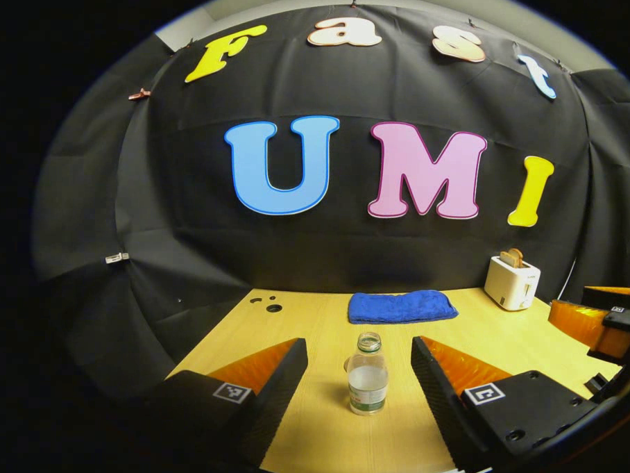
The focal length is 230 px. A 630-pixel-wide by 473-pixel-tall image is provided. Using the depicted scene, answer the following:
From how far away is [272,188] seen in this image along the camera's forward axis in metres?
0.62

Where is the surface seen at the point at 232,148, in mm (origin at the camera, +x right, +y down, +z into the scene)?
(-264, -297, 602)

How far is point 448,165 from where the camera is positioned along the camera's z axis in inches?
20.23

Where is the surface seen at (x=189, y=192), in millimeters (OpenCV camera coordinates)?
(-446, -167, 672)

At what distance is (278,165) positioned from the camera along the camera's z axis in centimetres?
60.0

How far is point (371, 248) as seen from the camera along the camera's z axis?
2.139 ft

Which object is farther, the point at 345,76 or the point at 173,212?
the point at 173,212

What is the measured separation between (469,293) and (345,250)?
0.49 m

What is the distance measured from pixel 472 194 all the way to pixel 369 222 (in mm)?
336

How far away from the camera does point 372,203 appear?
593 millimetres

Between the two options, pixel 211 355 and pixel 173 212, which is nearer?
pixel 211 355

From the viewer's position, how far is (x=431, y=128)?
49.7 centimetres

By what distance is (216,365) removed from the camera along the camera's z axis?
0.42 meters

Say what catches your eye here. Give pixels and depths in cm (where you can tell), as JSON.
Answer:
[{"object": "folded blue cloth", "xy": [401, 307], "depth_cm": 60.2}, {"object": "clear water bottle", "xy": [368, 374]}, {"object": "wooden table", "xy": [307, 320], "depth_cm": 62.1}, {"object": "white toaster", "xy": [512, 284], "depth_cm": 46.3}]

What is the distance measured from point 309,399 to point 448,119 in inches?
34.25

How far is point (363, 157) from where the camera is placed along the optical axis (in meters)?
0.56

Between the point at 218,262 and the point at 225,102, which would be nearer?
the point at 225,102

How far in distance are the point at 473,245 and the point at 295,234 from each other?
1.900ft
